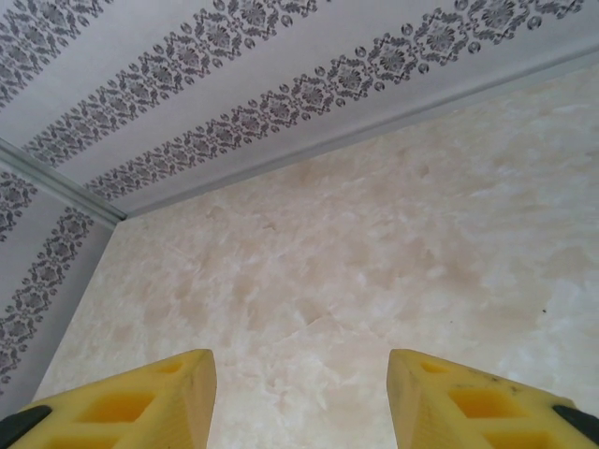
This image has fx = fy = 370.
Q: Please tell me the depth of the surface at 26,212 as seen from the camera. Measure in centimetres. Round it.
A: 77 cm
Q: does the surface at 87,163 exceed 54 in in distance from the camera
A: No
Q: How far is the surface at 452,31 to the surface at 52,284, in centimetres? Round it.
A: 87 cm
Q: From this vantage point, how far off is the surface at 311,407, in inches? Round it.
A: 14 in
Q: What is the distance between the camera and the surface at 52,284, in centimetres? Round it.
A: 79 cm
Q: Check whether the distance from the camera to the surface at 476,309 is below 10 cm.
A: No
